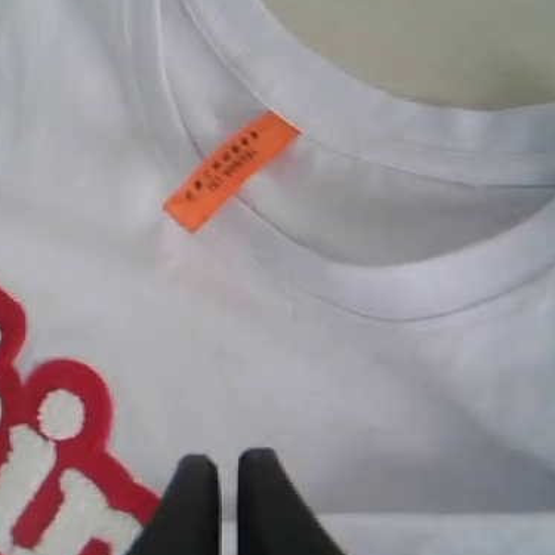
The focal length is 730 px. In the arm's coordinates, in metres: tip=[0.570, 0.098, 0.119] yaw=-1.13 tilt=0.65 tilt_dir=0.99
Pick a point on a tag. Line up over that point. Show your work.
Tag: at (230, 169)
Where the gripper would land: (355, 483)
Offset right in the image: about -0.036 m
Offset up in the image: about 0.099 m
Image right, in the arm's axes = (cos(yaw), sin(yaw)) = (cos(-1.13), sin(-1.13)) = (0.427, -0.904)
Image up, in the arm's axes = (-sin(yaw), cos(yaw)) = (0.904, 0.427)
Move = offset right * image right + offset up * image up = -0.036 * (0.427, -0.904) + 0.099 * (0.904, 0.427) = (0.074, 0.075) m
Goal = tip + move = (0.570, 0.098) + (0.074, 0.075) = (0.644, 0.173) m
Distance to move = sqrt(0.074^2 + 0.075^2) = 0.105 m
Lined up to begin with (within 0.02 m)? 0.105 >= 0.02, so no
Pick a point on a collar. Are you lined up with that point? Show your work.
Collar: at (404, 281)
Where the gripper would land: (355, 483)
Offset right in the image: about 0.017 m
Offset up in the image: about 0.058 m
Image right, in the arm's axes = (cos(yaw), sin(yaw)) = (cos(-1.13), sin(-1.13)) = (0.427, -0.904)
Image up, in the arm's axes = (-sin(yaw), cos(yaw)) = (0.904, 0.427)
Move = offset right * image right + offset up * image up = 0.017 * (0.427, -0.904) + 0.058 * (0.904, 0.427) = (0.060, 0.009) m
Goal = tip + move = (0.570, 0.098) + (0.060, 0.009) = (0.630, 0.107) m
Distance to move = sqrt(0.060^2 + 0.009^2) = 0.061 m
Lined up (within 0.02 m)? 0.061 >= 0.02, so no
